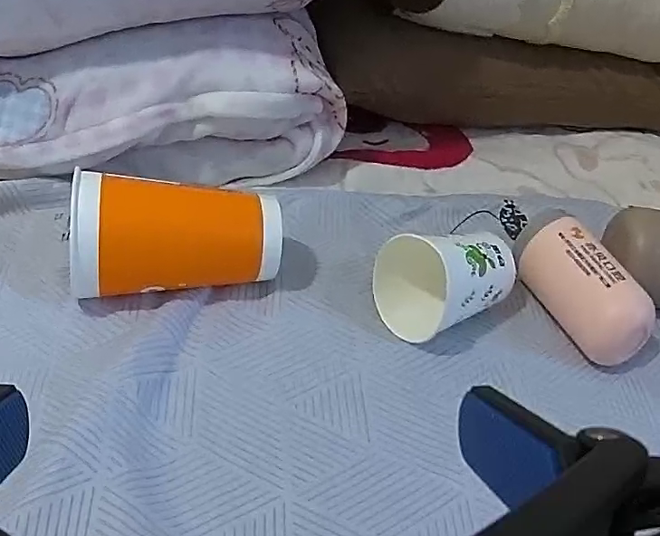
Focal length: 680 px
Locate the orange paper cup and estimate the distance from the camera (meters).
(179, 244), 0.416 metres

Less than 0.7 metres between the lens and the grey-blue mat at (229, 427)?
yep

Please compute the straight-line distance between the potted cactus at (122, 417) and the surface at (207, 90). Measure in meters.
I'd need a view that shows the potted cactus, and this one doesn't.

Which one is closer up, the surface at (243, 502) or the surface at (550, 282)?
the surface at (243, 502)

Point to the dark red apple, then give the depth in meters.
I can't answer that: there isn't a dark red apple in the photo.

